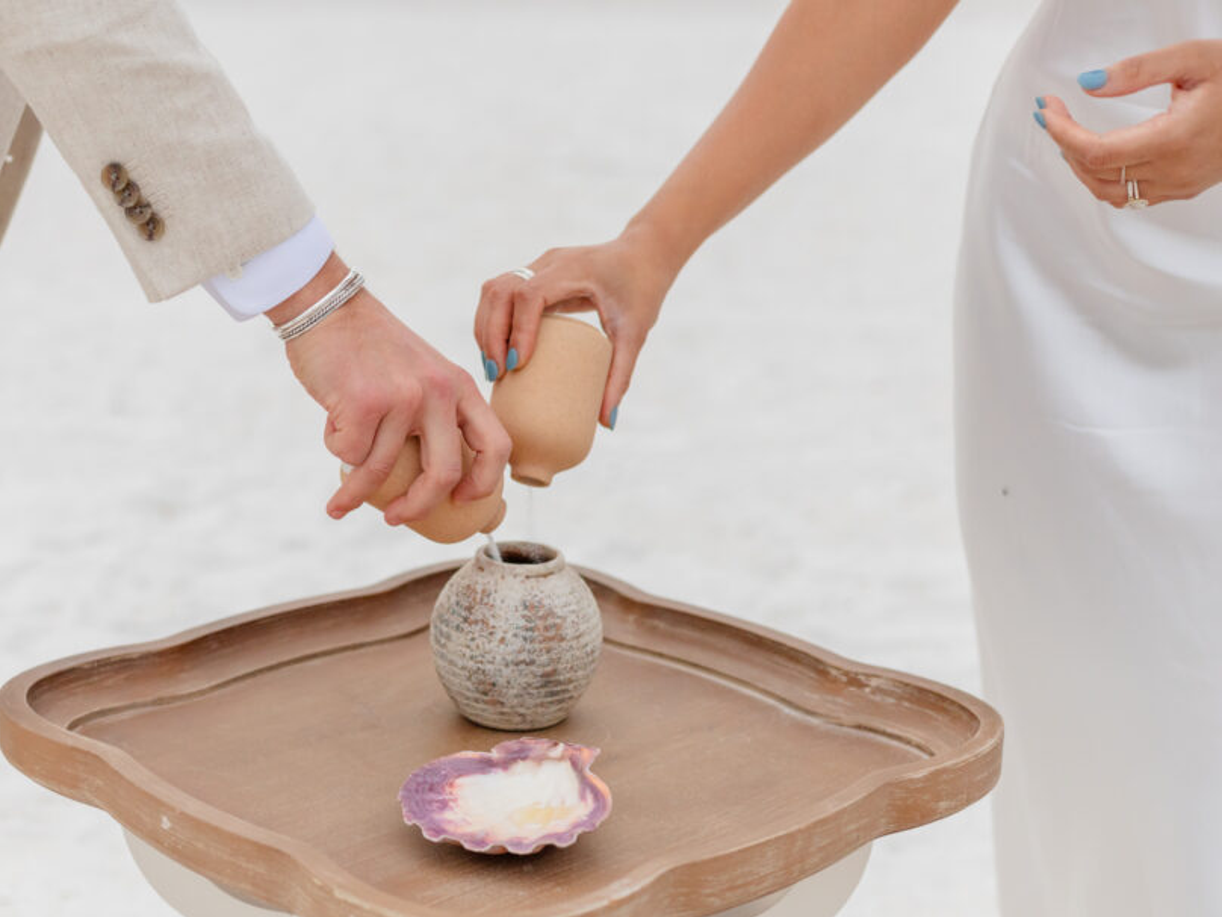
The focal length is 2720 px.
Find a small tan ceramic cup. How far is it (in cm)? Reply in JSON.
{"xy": [554, 400], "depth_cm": 173.0}
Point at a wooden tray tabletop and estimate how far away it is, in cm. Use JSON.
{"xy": [372, 711], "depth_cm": 174.8}
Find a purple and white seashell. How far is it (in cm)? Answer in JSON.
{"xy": [507, 796], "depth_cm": 156.8}
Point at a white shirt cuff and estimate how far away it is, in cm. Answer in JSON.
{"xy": [272, 273], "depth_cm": 160.1}
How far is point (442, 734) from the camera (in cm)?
171.5
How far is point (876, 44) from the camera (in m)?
1.806
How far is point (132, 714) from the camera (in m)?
1.731
